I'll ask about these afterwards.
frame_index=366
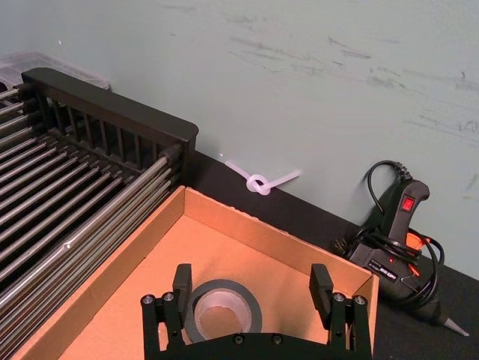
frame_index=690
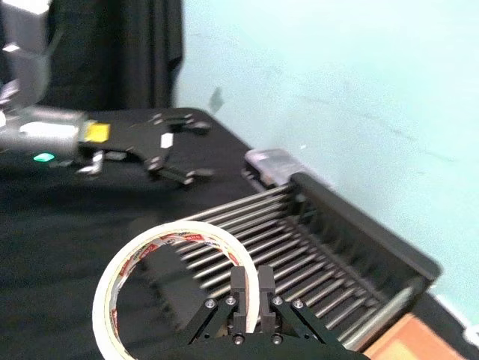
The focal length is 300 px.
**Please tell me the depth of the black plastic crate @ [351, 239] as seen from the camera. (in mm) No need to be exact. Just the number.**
377

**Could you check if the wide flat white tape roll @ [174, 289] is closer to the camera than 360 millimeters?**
yes

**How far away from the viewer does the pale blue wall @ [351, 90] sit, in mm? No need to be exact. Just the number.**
458

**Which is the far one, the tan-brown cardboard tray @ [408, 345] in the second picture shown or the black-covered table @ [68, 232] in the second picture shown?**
black-covered table

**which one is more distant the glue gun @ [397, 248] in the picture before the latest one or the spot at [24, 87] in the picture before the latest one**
spot at [24, 87] in the picture before the latest one

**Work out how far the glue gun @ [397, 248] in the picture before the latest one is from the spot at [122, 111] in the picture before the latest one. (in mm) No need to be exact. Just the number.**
295

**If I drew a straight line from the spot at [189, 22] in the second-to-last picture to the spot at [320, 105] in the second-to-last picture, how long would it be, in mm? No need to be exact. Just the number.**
167

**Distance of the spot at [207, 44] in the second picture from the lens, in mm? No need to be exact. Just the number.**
833

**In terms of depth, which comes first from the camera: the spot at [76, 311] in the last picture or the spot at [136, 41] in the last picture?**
spot at [76, 311] in the last picture

